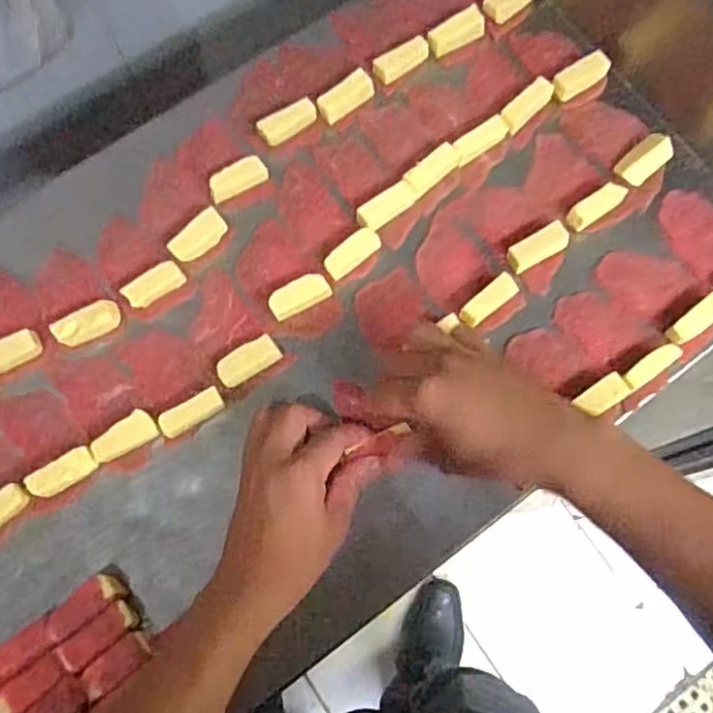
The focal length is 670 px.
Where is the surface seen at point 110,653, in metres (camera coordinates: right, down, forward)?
(-0.162, 0.196, 0.440)

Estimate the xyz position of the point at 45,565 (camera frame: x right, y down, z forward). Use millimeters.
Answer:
(-218, 146, 472)

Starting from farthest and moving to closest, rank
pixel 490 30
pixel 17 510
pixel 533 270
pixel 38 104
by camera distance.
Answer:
pixel 38 104
pixel 490 30
pixel 533 270
pixel 17 510

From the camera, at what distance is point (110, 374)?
0.519 meters

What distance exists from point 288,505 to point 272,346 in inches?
5.59

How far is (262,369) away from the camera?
51.0 centimetres

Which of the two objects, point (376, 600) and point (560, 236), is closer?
point (376, 600)

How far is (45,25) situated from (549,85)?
0.423 meters

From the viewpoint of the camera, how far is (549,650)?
130.6cm

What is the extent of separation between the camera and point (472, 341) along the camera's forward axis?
437 millimetres

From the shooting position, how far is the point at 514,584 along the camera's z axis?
1318 mm

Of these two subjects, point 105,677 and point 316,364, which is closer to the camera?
point 105,677

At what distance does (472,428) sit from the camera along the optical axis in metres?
0.382

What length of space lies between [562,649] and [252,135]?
3.869 ft

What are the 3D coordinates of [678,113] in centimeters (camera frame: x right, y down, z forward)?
(27.6, -20.8, 56.8)

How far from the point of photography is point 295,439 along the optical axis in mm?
445

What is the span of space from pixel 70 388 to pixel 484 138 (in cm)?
38.4

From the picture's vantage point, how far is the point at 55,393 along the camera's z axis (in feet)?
1.685

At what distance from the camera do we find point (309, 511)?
41.7 centimetres

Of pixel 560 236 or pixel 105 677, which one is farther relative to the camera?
pixel 560 236

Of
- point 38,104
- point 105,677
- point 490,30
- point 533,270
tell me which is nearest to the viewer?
point 105,677

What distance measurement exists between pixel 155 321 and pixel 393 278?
188 mm

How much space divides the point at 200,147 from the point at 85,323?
177mm
